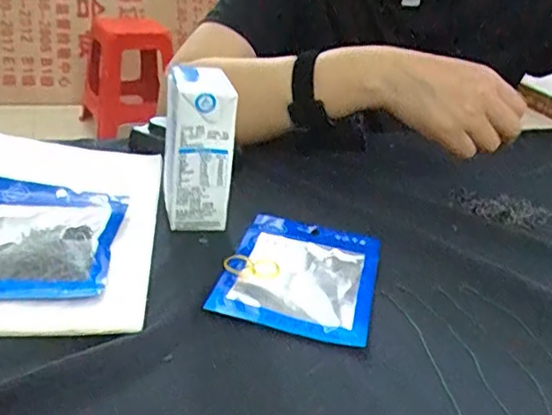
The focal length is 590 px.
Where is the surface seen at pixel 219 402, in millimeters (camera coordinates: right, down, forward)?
(-30, 105, 317)

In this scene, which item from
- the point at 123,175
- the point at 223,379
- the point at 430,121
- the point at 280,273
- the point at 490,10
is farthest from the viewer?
the point at 490,10

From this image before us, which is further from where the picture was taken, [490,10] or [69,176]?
[490,10]

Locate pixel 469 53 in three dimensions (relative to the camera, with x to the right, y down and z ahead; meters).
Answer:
(0.259, -0.206, 0.790)

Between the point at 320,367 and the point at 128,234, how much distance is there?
0.161 metres

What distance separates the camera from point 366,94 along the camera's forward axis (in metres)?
0.523

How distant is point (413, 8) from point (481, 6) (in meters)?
0.106

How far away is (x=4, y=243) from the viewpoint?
372mm

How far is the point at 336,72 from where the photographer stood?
51.6 centimetres

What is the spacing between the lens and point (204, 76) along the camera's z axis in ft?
1.327

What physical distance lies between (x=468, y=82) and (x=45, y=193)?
0.341 m

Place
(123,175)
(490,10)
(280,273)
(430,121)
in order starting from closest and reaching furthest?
(280,273), (430,121), (123,175), (490,10)

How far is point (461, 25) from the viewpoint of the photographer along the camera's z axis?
0.761m

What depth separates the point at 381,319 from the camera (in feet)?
1.176

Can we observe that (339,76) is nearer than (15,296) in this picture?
No

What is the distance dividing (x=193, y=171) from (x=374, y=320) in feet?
0.515

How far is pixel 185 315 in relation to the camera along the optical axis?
0.344 metres

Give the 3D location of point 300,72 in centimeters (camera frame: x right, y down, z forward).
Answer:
(2.2, -12.3, 53.7)

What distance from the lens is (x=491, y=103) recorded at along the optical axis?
1.641 ft

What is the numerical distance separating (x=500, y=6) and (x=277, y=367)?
0.635 meters

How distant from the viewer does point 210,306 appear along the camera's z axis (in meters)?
0.345

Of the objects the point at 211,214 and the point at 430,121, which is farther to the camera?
the point at 430,121

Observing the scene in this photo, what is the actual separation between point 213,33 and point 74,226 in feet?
1.120
